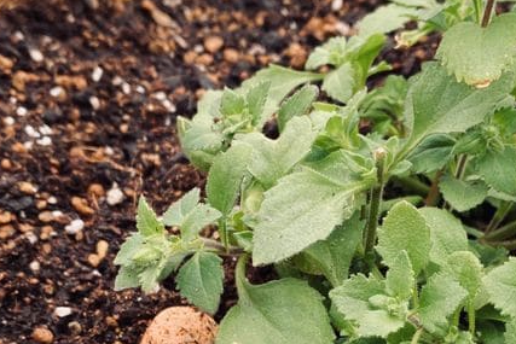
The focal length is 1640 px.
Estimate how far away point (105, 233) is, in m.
0.346
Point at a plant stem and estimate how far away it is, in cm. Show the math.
Location: (374, 211)
Edges: (365, 254), (382, 168)
Size in the image = sqrt((382 - 365)^2 + (254 - 168)^2) = 88 px
Real size: about 1.6 cm
Depth = focal length * real size / size in the image = 1640 * 1.6 / 88 = 29.8 cm
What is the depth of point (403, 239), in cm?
27.3
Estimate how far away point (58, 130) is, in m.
0.361
